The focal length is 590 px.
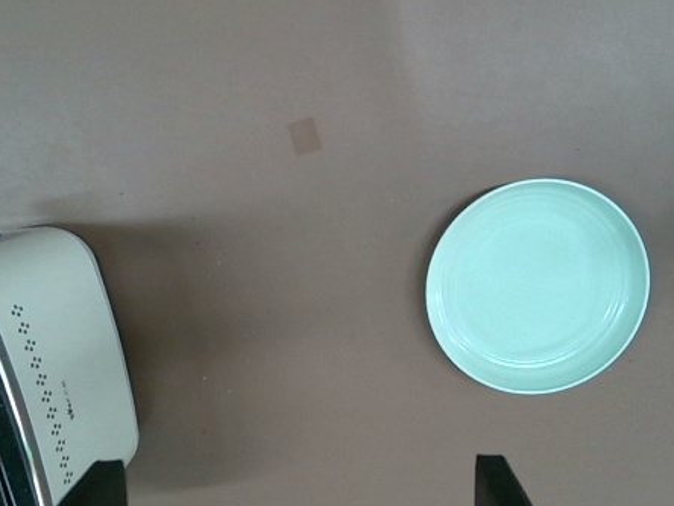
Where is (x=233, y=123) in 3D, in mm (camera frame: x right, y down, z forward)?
(-93, -115, 523)

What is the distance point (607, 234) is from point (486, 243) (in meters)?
0.11

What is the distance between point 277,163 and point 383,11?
6.28 inches

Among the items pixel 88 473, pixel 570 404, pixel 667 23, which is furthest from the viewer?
pixel 570 404

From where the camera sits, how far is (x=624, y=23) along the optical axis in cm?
49.4

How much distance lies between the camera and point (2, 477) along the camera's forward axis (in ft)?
1.31

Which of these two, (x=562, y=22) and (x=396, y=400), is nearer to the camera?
(x=562, y=22)

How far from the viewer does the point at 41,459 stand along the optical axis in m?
0.41

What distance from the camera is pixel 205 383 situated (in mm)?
578

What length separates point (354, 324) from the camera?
0.56m

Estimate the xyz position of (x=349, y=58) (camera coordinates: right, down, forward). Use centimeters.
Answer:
(1.1, -16.9, 50.8)

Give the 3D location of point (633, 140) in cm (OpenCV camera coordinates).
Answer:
(26.2, -9.9, 51.4)

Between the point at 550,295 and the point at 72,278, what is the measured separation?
42.1 cm

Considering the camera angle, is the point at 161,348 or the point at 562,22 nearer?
the point at 562,22

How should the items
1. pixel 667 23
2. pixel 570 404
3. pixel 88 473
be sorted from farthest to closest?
pixel 570 404
pixel 667 23
pixel 88 473

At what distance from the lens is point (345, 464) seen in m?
0.59

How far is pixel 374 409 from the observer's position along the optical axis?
57.7cm

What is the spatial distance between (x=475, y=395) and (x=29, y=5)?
0.54m

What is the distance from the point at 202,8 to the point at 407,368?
0.38 meters

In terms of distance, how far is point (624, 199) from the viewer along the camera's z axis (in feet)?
1.72

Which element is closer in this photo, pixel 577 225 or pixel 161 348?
pixel 577 225

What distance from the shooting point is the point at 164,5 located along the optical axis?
1.654 feet

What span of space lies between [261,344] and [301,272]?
0.08m
